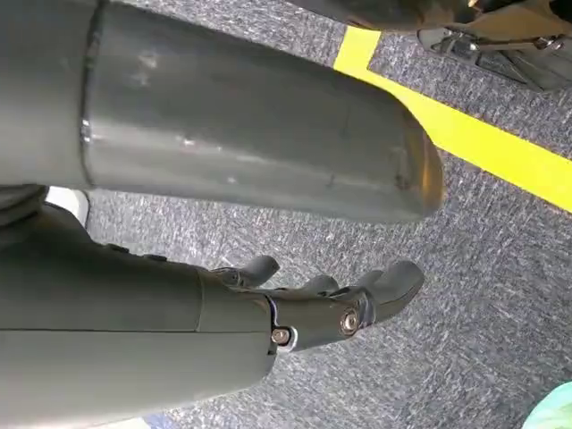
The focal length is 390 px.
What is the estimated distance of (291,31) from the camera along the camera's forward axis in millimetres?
705

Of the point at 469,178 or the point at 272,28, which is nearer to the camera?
the point at 469,178

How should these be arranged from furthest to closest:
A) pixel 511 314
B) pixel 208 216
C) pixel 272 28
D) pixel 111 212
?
pixel 111 212 > pixel 208 216 > pixel 272 28 > pixel 511 314

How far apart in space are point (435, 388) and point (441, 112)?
46.8cm

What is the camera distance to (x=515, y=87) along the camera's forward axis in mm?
508

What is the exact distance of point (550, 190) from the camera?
0.504 meters

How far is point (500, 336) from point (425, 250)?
0.174 metres

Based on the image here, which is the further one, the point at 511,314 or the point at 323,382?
the point at 323,382

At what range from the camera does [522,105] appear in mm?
506

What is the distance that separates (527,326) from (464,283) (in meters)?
0.108

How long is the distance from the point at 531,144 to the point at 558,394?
0.357 metres

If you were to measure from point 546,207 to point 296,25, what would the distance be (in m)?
0.513

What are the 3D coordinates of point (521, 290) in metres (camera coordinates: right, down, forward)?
(0.351, 0.114, 0.547)

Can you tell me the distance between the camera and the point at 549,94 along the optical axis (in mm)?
486

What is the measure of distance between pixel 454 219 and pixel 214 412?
0.822 meters

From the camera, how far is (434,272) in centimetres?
62.1

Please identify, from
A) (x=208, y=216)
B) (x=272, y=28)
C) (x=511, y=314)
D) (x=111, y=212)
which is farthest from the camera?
(x=111, y=212)

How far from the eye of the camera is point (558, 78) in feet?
1.541

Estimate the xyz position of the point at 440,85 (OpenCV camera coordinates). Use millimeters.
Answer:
(233, -195, 566)

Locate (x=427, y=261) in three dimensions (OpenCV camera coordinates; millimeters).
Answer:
(236, 78, 625)

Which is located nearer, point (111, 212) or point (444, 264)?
point (444, 264)

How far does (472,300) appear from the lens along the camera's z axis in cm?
59.2

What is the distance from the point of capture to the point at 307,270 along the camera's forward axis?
77.2 cm
